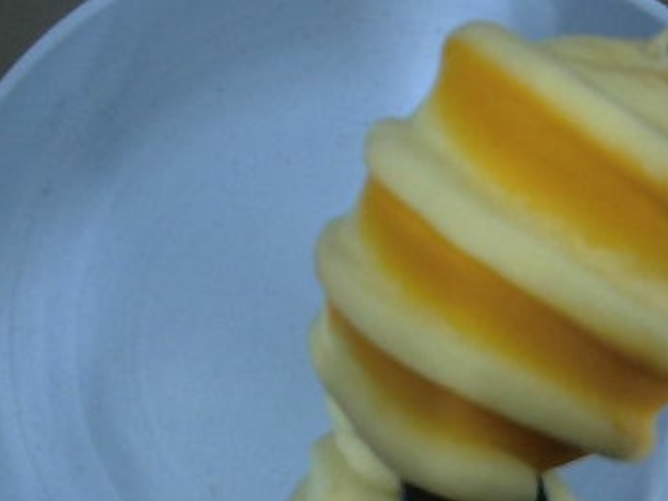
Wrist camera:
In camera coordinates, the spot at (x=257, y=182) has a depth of 0.206 m.
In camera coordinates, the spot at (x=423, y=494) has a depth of 0.137 m.
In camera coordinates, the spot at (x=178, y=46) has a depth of 0.188 m.
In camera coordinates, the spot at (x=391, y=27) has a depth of 0.188 m.
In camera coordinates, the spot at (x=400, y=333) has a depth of 0.127 m.
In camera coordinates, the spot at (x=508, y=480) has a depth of 0.130 m.
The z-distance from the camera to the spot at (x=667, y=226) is 0.122 m.
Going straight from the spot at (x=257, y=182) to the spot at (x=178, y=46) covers 0.036 m.
